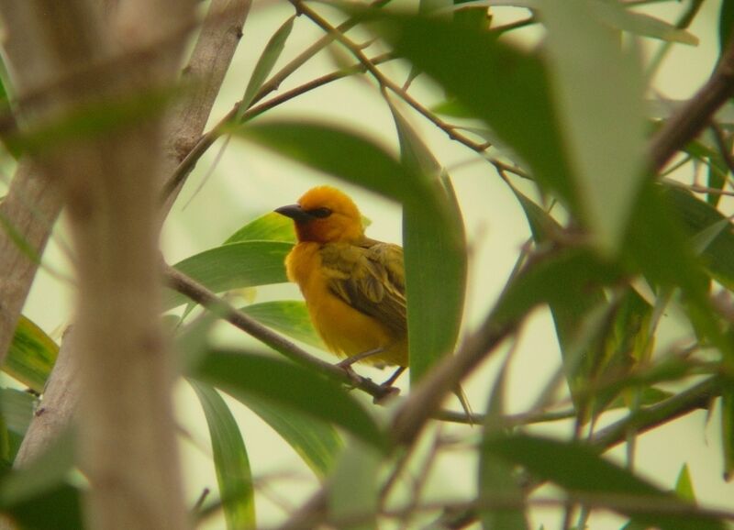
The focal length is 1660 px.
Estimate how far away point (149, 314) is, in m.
0.399
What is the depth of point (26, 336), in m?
0.634
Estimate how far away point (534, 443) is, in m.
0.453
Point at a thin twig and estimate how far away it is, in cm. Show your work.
Pixel: (267, 335)
Edges: (164, 274), (384, 397)
Span in the image = √((384 - 164)² + (397 - 274)²) = 252 px
True span ≈ 9.6 cm
Depth = focal length × true span / span in the image = 1660 × 9.6 / 252 = 63.2 cm
